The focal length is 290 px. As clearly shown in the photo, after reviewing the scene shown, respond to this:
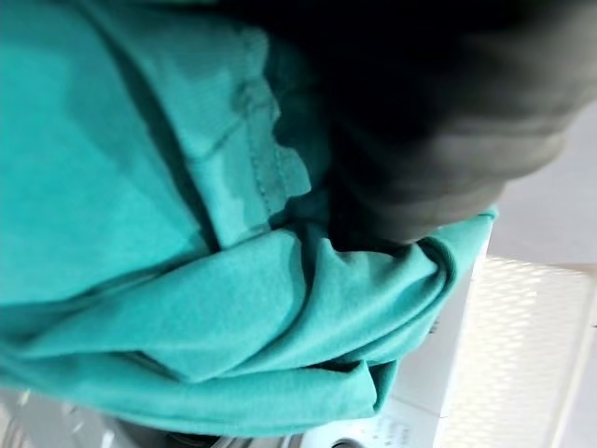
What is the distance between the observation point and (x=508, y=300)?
405mm

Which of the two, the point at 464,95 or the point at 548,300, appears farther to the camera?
the point at 548,300

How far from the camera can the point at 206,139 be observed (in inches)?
2.37

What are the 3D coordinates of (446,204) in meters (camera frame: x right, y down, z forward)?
(0.037, -0.009, 0.075)

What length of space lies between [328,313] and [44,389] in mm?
63

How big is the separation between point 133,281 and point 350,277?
0.049 m

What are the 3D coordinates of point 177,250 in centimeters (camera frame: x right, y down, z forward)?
(-2.8, 0.2, 6.4)

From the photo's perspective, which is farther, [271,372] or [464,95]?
[271,372]

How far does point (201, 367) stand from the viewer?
63mm

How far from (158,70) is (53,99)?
1.9cm

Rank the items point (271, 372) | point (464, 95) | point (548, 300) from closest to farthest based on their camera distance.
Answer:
point (464, 95), point (271, 372), point (548, 300)

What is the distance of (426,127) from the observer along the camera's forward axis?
61mm

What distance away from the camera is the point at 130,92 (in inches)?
2.21

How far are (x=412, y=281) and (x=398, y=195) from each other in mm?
24

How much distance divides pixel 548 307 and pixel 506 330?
0.199 ft

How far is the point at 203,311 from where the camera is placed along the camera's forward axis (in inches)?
2.38

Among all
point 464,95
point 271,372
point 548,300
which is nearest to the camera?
point 464,95

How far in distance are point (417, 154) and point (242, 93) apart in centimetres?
4.1

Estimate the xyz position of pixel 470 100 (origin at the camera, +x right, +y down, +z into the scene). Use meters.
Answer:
(0.032, -0.027, 0.056)

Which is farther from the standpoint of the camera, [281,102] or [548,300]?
[548,300]

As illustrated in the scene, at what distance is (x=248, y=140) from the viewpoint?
66 mm

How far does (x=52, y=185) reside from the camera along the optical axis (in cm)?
5.4

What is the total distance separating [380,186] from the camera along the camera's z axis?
72 millimetres
